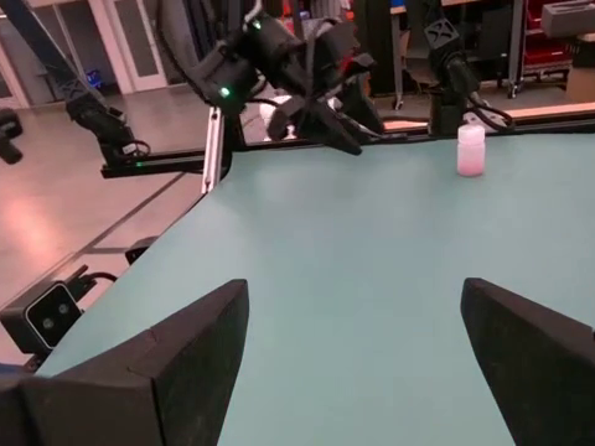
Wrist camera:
1. How do the spot at pixel x=326, y=383 and the spot at pixel x=141, y=203 compare, which is closer to the camera?
The spot at pixel x=326, y=383
2. Quick one: depth of the spot at pixel x=547, y=187? A rough figure will do.
44 centimetres
3. The spot at pixel x=19, y=86 and the spot at pixel x=418, y=378: which of them is farther from the lens?
The spot at pixel x=19, y=86
4. Are the camera and the spot at pixel x=503, y=122 separated by more than 37 centimetres?
Yes
5. Q: distance between the spot at pixel x=547, y=187 and the spot at pixel x=418, y=378? A rough figure will do.
31 centimetres
6. Tell me if the spot at pixel x=103, y=129 is nearer to the camera than 90 centimetres.
Yes
